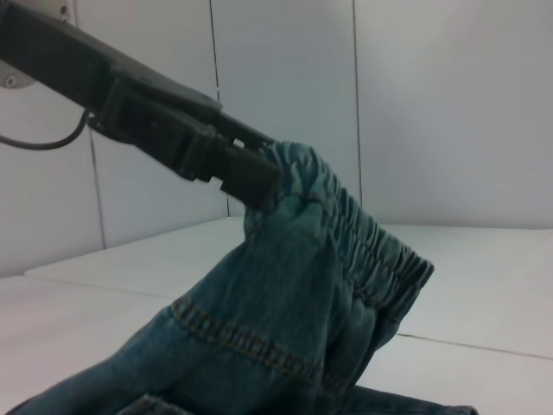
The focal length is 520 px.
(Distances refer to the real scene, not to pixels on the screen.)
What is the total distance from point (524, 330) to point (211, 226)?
85.9cm

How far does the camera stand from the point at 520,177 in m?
0.966

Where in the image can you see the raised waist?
(363, 238)

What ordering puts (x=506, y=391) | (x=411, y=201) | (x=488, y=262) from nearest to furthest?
(x=506, y=391), (x=488, y=262), (x=411, y=201)

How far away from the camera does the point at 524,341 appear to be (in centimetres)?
48.3

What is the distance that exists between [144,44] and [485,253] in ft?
2.594

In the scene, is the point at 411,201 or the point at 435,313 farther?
the point at 411,201

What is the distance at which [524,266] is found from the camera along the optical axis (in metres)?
0.743

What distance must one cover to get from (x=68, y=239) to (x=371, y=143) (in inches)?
25.15

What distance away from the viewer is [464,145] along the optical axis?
3.316 ft

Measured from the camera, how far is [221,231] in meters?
1.199

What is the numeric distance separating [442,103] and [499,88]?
104mm

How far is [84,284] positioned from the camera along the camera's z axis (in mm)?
813

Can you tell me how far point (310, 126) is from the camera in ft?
3.920

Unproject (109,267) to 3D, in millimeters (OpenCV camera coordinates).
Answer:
(-303, 103, 921)

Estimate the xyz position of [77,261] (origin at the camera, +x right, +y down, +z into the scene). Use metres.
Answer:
(-0.384, 0.099, 0.988)

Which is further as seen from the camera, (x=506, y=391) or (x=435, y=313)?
(x=435, y=313)

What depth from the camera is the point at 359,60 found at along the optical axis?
3.603 ft
